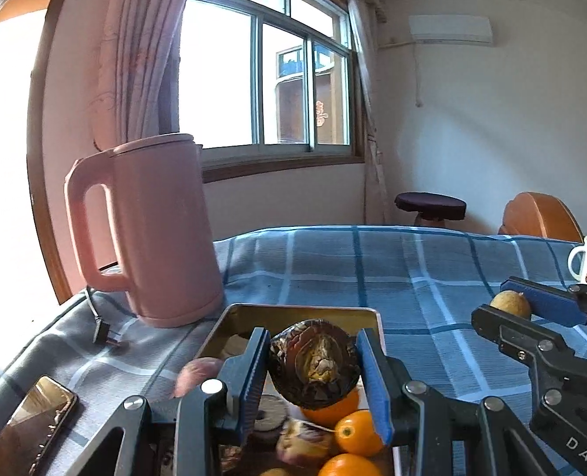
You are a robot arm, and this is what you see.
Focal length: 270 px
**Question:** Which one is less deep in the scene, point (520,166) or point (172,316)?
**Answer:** Point (172,316)

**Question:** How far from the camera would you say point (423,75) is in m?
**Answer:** 2.034 m

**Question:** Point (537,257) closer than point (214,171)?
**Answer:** Yes

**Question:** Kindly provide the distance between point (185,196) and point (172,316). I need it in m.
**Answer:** 0.145 m

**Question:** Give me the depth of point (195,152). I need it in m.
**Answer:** 0.310 m

